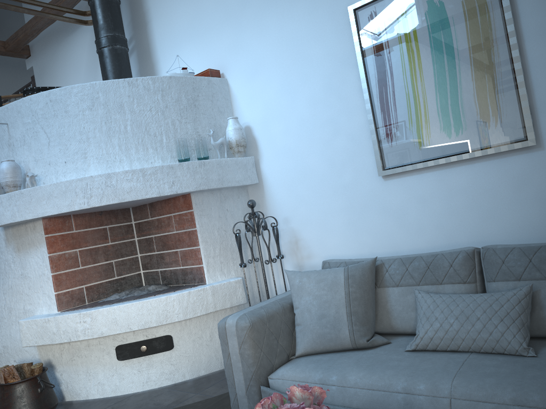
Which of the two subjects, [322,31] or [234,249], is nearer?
[322,31]

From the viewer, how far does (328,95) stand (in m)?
3.45

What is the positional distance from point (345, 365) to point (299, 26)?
2.47m

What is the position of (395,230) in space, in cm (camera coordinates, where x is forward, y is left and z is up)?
(323, -84, -18)

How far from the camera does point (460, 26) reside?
2.81m

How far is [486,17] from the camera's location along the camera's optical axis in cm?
272

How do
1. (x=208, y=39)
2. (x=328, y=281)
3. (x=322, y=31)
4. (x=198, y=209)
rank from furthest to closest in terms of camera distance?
(x=208, y=39), (x=198, y=209), (x=322, y=31), (x=328, y=281)

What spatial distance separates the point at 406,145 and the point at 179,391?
7.50 feet

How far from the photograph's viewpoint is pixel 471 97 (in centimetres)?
281

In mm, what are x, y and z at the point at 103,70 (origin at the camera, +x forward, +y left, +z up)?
(4290, 1541, 1221)

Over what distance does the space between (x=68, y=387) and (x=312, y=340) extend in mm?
2128

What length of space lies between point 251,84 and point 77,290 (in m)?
2.13

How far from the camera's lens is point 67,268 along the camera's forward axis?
360cm

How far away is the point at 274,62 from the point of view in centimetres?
371

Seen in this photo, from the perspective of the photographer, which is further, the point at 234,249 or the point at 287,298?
the point at 234,249

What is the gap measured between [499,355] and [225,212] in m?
2.31

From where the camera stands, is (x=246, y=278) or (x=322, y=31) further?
(x=246, y=278)

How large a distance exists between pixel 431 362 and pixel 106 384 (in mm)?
2441

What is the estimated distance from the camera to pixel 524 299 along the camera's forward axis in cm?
208

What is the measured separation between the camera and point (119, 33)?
432cm

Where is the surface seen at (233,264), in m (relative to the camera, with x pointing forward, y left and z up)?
(3.79, 0.32, -0.48)

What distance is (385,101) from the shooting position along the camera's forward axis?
3.15 m

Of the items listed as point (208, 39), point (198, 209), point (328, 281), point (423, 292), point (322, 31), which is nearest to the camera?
point (423, 292)
